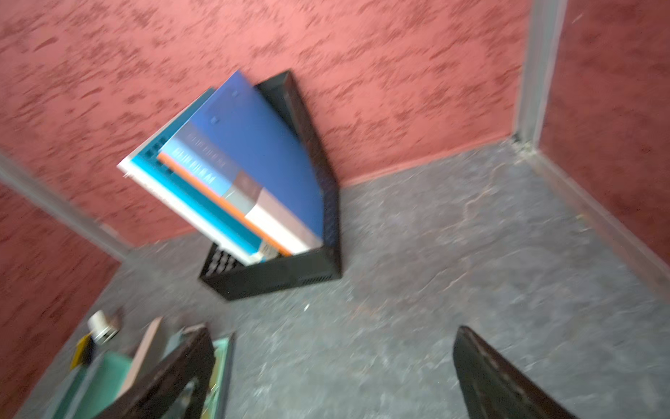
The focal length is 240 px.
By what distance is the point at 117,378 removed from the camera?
0.419m

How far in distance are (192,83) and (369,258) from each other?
47.5 cm

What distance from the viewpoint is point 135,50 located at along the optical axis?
1.445ft

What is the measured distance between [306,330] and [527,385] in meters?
0.380

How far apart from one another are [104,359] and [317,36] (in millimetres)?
640

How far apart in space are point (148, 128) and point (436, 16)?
0.625m

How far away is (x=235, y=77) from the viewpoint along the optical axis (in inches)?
16.76

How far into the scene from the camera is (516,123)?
538 mm

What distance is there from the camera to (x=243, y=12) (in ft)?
1.341

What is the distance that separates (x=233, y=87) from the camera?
406 mm

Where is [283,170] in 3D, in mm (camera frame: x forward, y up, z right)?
(435, 66, -94)

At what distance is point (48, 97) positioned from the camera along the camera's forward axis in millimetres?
493

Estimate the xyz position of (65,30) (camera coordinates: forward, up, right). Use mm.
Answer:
(420, 300, -485)

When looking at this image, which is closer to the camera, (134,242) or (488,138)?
(488,138)

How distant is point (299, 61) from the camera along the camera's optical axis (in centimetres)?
45.7

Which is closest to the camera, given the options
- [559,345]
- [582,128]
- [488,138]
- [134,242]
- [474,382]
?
[474,382]

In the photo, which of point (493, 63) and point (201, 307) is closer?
point (493, 63)

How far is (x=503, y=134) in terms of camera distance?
1.813 ft

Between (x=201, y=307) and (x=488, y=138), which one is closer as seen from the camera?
(x=201, y=307)

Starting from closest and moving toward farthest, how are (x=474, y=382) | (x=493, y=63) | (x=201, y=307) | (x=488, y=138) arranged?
1. (x=474, y=382)
2. (x=493, y=63)
3. (x=201, y=307)
4. (x=488, y=138)

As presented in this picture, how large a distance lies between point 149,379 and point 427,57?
549 millimetres

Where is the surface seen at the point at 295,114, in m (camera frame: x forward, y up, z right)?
(0.430, 0.158, -0.072)

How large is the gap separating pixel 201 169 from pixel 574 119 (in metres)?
0.603
